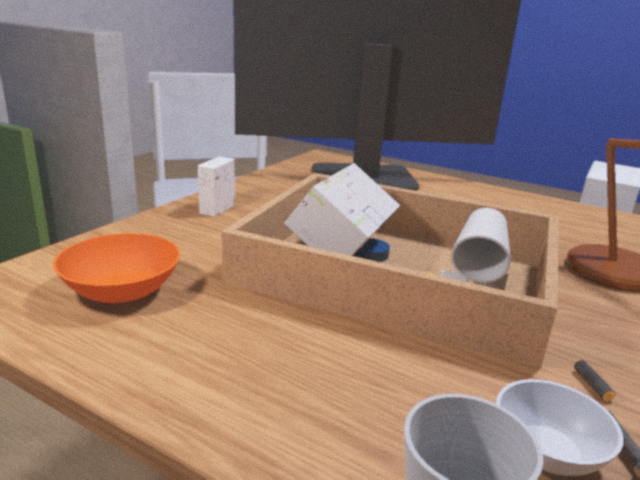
**Determine whether the spot at pixel (317, 133) is located at a distance greater than 200 cm from the camera.**
No

**Who is nearer to the camera, the bowl at (117, 266) or the battery at (594, 380)? Tell me briefly.**
I'd say the battery.

**Pick the nearer of the cap at (374, 250) and the spot at pixel (571, 139). Tell me briefly.**
It looks like the cap at (374, 250) is nearer.

**Taking 800 cm as the threshold, is the spot at pixel (511, 96) beyond it from the camera?**
No

**what's the real distance the cap at (374, 250) to the bowl at (117, 266)
In cm, please. A rough figure will do. Tell me briefly.**
roughly 36 cm

